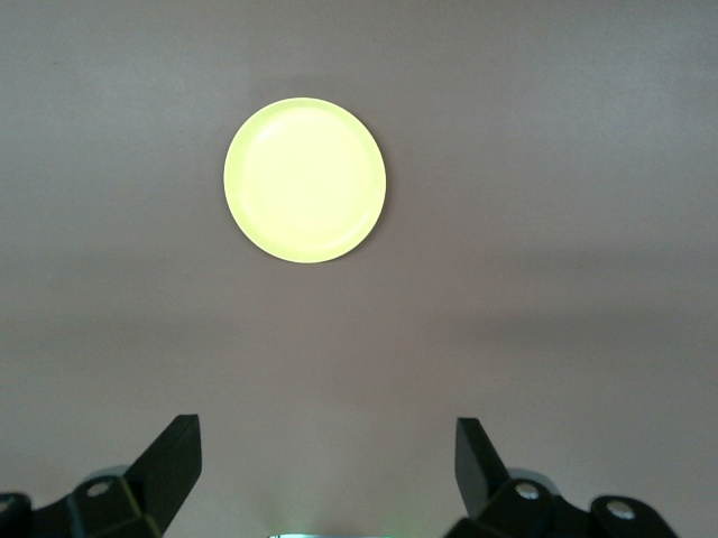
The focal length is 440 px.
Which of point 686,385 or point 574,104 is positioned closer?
point 574,104

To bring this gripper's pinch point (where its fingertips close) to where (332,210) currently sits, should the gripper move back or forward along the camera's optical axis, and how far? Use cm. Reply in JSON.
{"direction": "forward", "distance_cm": 34.4}

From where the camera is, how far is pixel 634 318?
0.526 meters

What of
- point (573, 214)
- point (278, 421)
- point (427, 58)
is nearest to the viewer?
point (427, 58)

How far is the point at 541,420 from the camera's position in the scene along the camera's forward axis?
56.4 cm

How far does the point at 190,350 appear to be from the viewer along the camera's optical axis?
1.851 ft

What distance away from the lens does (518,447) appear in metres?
0.575

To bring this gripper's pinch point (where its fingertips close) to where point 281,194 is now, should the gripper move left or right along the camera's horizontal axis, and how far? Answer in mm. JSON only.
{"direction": "left", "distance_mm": 84}

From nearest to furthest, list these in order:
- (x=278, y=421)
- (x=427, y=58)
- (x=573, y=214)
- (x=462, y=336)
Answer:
(x=427, y=58), (x=573, y=214), (x=462, y=336), (x=278, y=421)

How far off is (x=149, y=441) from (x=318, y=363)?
0.885 ft

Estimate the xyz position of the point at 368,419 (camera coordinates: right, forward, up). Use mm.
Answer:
(9, 576, -198)

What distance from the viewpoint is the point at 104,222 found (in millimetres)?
528

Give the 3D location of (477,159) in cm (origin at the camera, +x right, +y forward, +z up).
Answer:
(13.1, 49.1, 12.6)

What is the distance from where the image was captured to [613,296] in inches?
20.49

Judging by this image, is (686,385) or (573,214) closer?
(573,214)

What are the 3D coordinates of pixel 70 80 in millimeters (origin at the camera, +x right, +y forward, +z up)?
(-332, 489, 217)

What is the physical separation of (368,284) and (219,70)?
29.7cm

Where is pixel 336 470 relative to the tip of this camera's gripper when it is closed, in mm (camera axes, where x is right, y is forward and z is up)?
(-25, 433, -216)

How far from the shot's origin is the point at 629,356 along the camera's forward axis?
537 mm

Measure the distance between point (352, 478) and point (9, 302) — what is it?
511 millimetres

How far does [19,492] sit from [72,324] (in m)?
0.287

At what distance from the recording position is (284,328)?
0.551m

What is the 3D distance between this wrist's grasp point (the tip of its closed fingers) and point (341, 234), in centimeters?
36.6

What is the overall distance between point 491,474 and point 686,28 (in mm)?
546

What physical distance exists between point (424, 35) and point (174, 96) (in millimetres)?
286

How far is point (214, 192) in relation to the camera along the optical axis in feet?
1.683

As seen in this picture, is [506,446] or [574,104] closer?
[574,104]
